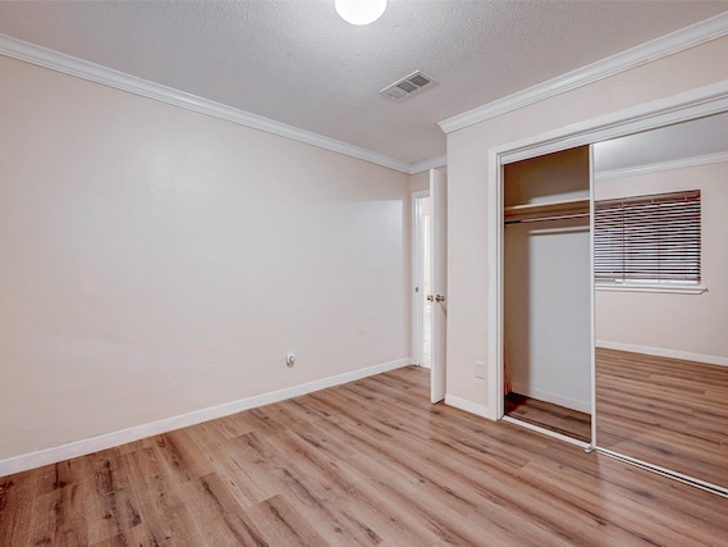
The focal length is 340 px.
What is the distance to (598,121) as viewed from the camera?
2324mm

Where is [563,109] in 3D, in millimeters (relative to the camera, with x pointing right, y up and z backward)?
(1445, 1190, -2495)

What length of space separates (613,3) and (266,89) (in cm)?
218

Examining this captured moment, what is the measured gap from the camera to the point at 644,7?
5.96ft

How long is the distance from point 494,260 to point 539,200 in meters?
0.82

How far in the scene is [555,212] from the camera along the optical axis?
10.0 feet

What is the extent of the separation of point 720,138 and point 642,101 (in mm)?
456

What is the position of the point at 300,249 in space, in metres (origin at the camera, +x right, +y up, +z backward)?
(-0.66, 0.25, -3.38)

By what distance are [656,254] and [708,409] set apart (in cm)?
107

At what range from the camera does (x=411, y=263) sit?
14.8 ft

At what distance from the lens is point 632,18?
190cm

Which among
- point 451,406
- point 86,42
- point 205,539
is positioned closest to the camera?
point 205,539

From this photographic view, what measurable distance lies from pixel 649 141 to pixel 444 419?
247cm

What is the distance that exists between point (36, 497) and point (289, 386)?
1.85 metres

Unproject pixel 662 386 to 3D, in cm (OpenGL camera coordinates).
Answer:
(218, -83, -254)

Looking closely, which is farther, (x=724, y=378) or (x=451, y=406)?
(x=451, y=406)

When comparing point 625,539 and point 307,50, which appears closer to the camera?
point 625,539

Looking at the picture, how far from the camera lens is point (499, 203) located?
111 inches

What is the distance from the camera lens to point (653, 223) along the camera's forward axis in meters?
2.41

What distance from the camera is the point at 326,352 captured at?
3608mm

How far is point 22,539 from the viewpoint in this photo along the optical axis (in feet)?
5.03

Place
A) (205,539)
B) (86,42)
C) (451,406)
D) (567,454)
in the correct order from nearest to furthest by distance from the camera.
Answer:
(205,539), (86,42), (567,454), (451,406)

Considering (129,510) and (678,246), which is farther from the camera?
(678,246)
